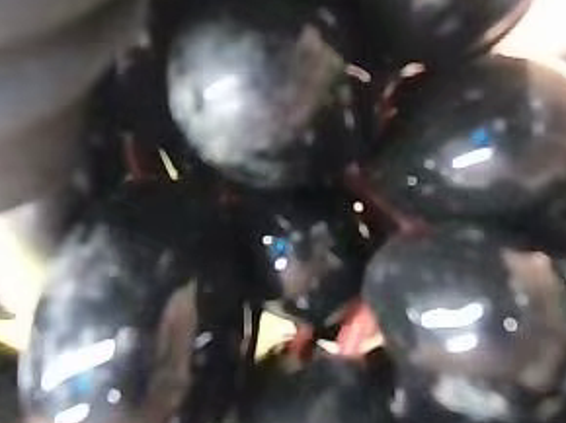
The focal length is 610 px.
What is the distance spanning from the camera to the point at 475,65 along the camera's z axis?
0.07 meters

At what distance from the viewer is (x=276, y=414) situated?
79 mm

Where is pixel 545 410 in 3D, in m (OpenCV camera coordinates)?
(0.029, 0.022, 0.072)

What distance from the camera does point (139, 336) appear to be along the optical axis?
0.07m

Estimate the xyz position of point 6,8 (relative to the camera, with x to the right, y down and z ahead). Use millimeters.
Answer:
(-23, -17, 51)

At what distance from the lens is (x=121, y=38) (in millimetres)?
65

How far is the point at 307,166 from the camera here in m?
0.08

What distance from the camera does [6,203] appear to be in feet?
0.23

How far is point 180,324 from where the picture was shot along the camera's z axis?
75 mm

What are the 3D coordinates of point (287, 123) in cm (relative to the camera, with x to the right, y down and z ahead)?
(0.1, -1.0, 7.2)

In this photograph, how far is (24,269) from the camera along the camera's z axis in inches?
3.02

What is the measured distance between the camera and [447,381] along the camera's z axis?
0.07 meters
